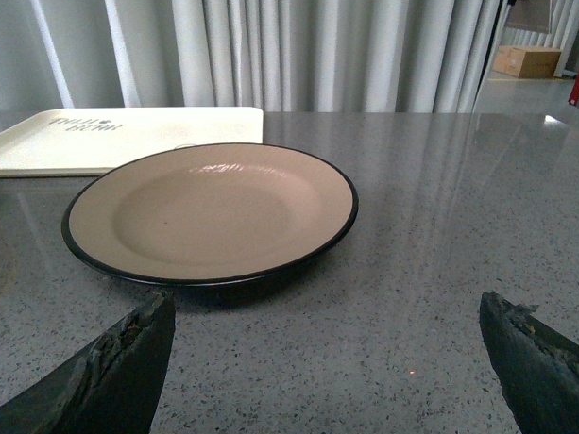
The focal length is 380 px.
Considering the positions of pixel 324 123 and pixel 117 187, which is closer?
pixel 117 187

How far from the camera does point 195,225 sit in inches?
12.83

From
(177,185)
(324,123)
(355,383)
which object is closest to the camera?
(355,383)

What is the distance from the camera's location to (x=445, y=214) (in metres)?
0.378

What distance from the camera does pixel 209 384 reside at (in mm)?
207

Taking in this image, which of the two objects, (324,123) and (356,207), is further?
(324,123)

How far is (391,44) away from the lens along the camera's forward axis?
0.663 meters

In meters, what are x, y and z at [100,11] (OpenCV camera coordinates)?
(-0.330, -0.359, 0.652)

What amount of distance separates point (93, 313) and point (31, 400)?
0.214 metres

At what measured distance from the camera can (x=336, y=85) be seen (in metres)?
0.701

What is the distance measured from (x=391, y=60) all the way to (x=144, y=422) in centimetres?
71.0

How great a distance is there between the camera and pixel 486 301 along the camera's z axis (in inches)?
3.89

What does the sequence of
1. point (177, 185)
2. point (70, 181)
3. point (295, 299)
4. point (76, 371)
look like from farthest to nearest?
point (70, 181) > point (177, 185) > point (295, 299) > point (76, 371)

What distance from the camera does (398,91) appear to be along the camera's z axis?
2.416 ft

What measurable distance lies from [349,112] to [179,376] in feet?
1.991

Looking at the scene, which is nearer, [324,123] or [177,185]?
[177,185]

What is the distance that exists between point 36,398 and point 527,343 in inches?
3.81

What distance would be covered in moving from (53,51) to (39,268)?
1.741 ft

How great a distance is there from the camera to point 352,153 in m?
0.530

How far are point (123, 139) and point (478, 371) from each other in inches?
21.27

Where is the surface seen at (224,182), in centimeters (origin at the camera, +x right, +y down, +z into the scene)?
(-6.5, -3.4, 37.4)

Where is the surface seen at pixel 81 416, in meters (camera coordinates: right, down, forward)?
(-0.035, 0.034, 0.063)

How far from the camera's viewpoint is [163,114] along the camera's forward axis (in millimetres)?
672
